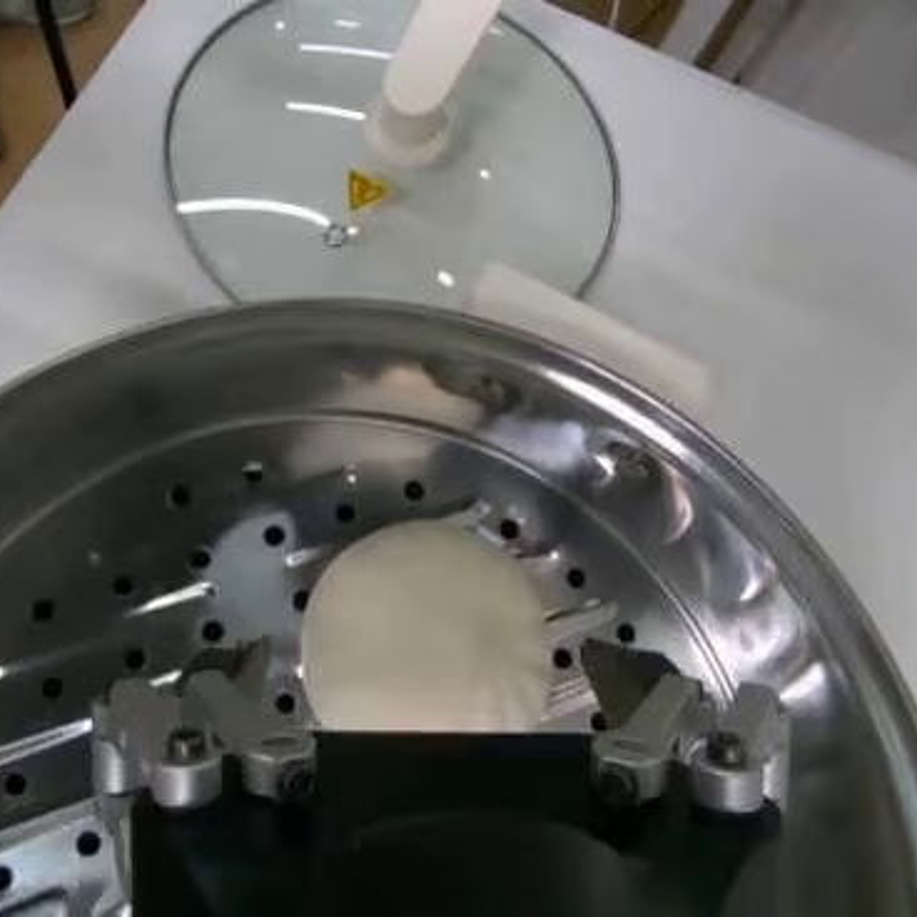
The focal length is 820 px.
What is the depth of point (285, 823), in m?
0.137
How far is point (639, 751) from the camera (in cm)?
15.1
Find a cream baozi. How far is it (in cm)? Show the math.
Position in the image: (427, 624)
Edge pixels: (302, 626), (549, 626)
Size in the image = 549 - 302 = 247 px
True size ~ 7.1 cm
Depth = focal length * true size / size in the image = 820 * 7.1 / 247 = 23.6 cm
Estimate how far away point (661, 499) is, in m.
0.233
